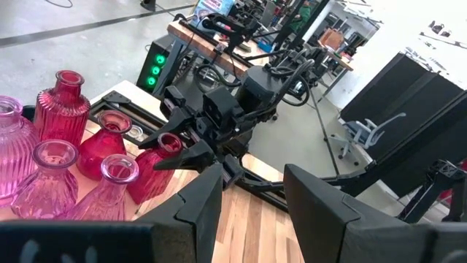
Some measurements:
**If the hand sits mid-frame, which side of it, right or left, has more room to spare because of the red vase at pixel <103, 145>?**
right

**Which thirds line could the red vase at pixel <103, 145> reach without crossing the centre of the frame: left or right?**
left

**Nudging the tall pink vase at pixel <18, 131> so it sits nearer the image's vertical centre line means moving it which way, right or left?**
right

